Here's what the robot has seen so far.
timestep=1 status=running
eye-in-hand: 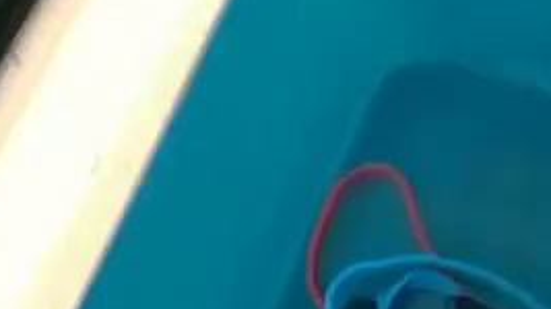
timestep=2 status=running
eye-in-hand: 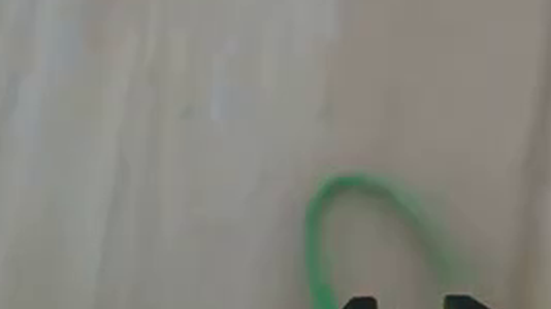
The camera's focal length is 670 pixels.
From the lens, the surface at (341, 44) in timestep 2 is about 15.5 centimetres away.
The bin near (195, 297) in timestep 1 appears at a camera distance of 16.4 centimetres.
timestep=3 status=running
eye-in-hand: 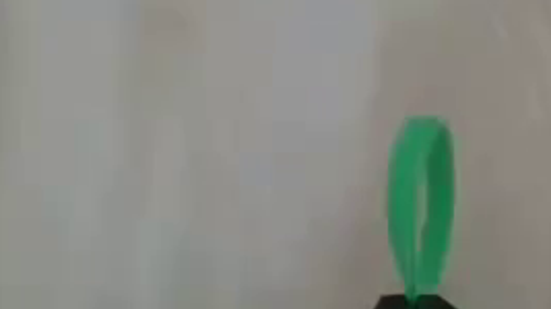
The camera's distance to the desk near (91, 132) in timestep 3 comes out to 16.8 centimetres.
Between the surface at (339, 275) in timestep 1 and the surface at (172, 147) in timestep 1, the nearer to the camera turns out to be the surface at (172, 147) in timestep 1.
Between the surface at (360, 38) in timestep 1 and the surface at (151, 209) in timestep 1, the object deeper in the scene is the surface at (360, 38) in timestep 1.
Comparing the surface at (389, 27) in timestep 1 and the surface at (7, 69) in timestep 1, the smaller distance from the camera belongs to the surface at (389, 27) in timestep 1.
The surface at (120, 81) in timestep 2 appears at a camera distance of 16.0 centimetres.
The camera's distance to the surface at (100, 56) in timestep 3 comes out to 17.1 centimetres.
